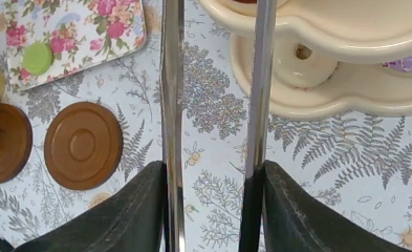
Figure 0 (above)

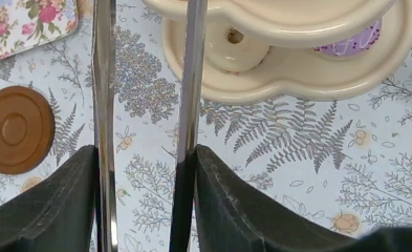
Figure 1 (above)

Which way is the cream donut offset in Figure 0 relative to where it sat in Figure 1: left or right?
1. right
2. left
1
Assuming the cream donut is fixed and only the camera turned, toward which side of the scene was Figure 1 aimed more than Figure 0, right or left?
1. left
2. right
2
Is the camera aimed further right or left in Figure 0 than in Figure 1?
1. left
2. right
1
